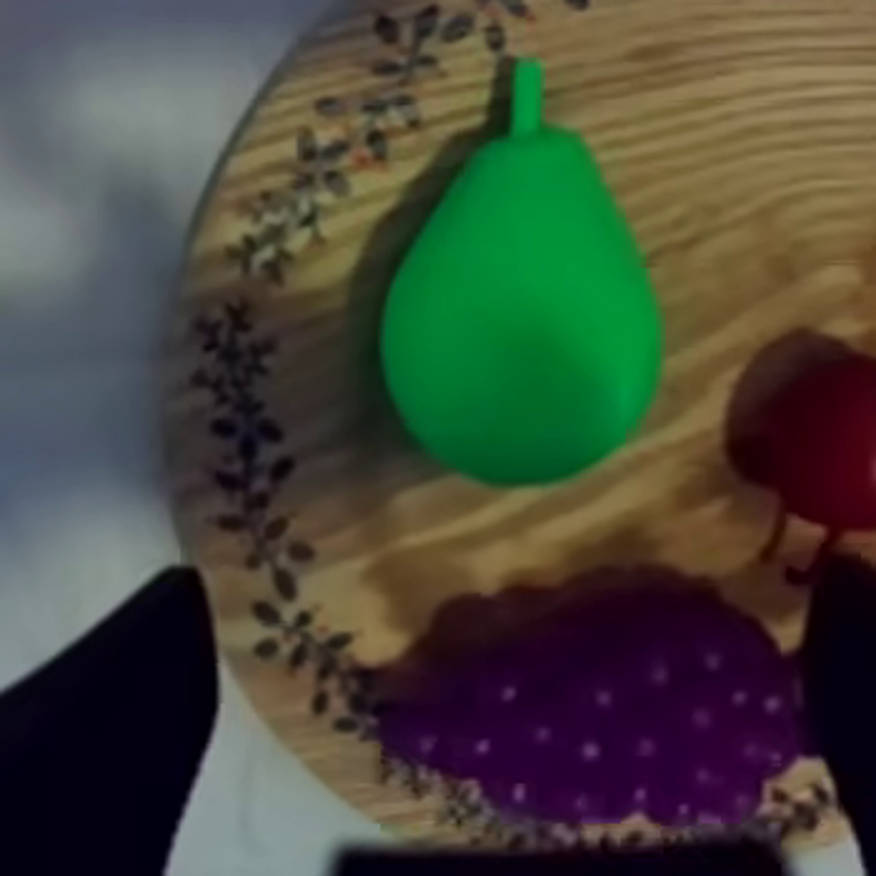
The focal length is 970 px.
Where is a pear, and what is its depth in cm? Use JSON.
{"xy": [521, 309], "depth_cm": 22.6}
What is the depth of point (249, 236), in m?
0.245
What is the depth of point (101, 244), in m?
0.247
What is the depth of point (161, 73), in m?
0.239
